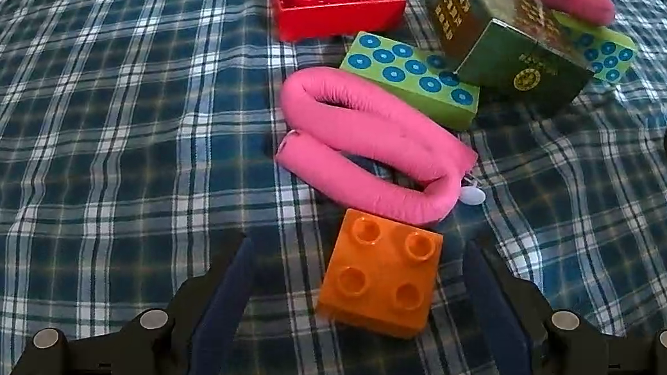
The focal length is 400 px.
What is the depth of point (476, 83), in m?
0.16
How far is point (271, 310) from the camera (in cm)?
11.6
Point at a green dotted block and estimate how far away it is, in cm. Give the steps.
Pixel: (413, 77)
Edge pixels: (351, 42), (476, 112)
Size in pixels = √((476 - 351)² + (112 - 42)²) = 143 px
Actual size ≈ 6.3 cm
Depth = focal length · actual size / size in pixels = 400 · 6.3 / 143 = 17.6 cm
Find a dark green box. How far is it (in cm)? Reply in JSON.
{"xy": [510, 49], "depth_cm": 14.7}
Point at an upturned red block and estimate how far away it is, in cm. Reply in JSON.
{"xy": [337, 4], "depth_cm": 18.0}
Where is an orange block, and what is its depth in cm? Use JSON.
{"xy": [378, 273], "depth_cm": 10.8}
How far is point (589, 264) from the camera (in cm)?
13.6
